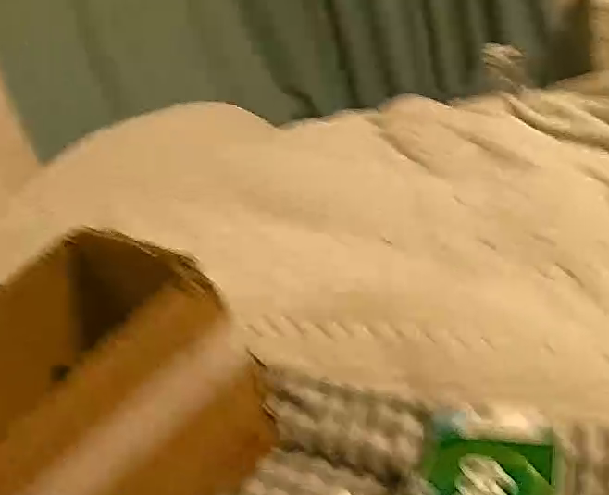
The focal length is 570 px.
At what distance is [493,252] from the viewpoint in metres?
0.46

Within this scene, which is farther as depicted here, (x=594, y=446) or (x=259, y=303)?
(x=259, y=303)

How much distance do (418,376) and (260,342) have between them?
0.435 feet

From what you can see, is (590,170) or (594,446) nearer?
(594,446)

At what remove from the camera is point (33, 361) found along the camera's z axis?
43.3 cm

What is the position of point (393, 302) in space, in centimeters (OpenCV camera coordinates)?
(6.9, 4.2, 43.7)

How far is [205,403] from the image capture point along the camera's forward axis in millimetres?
313

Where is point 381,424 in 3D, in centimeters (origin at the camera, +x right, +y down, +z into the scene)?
(5.0, 11.5, 35.6)

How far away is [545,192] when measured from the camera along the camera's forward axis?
0.51 meters

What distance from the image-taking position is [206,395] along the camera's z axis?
12.33 inches

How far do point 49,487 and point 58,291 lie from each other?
214mm

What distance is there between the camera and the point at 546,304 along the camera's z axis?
1.297 feet

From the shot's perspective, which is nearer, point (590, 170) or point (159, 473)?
point (159, 473)

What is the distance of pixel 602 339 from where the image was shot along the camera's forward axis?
356mm

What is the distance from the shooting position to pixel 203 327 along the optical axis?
0.30 metres

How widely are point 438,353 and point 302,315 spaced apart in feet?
0.39

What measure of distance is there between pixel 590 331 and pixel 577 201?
0.17 metres

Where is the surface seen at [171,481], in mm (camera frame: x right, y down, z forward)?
(-82, 133, 310)

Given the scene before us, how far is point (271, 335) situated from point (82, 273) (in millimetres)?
165

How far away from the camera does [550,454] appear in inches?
9.89

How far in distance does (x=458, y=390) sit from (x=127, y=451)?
213 mm
